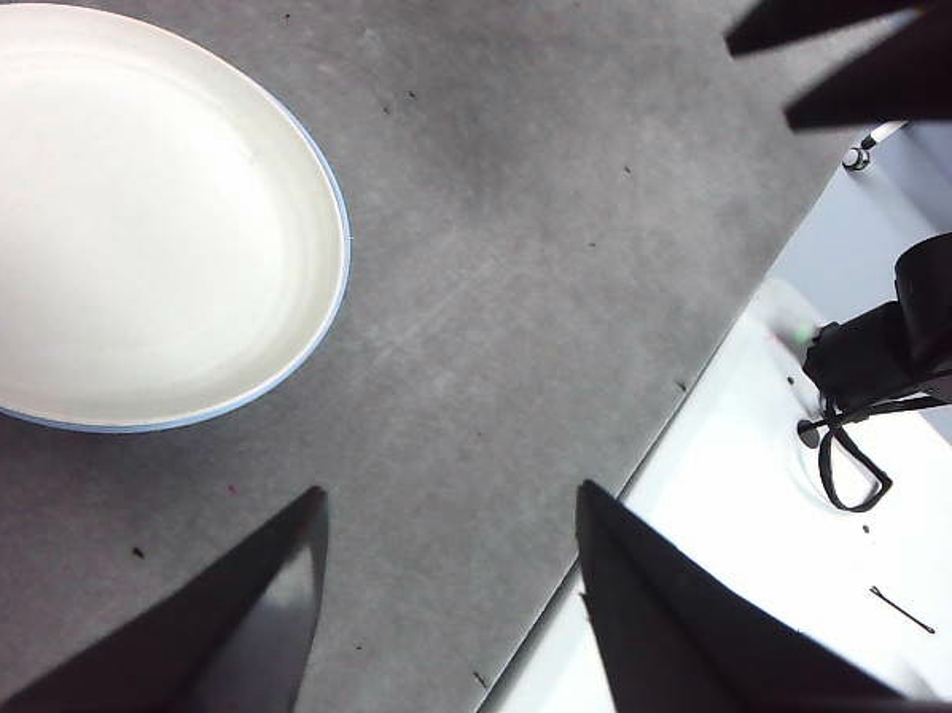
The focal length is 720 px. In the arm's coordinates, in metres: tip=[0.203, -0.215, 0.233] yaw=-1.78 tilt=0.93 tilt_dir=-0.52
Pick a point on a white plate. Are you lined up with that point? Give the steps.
White plate: at (117, 212)
Going straight down, the gripper lands at: (259, 642)
Offset right in the image ≈ -0.089 m
Offset up in the image ≈ 0.173 m
Image right, in the arm's axes = (cos(yaw), sin(yaw)) = (cos(-1.78), sin(-1.78)) = (-0.208, -0.978)
Image up, in the arm's axes = (-sin(yaw), cos(yaw)) = (0.978, -0.208)
Move = offset right × image right + offset up × image up = -0.089 × (-0.208, -0.978) + 0.173 × (0.978, -0.208) = (0.188, 0.051) m
Target = tip + move = (0.203, -0.215) + (0.188, 0.051) = (0.391, -0.164) m
Distance to move = √(0.188² + 0.051²) = 0.195 m
Lined up (within 0.02 m)? 0.195 ≥ 0.02, so no
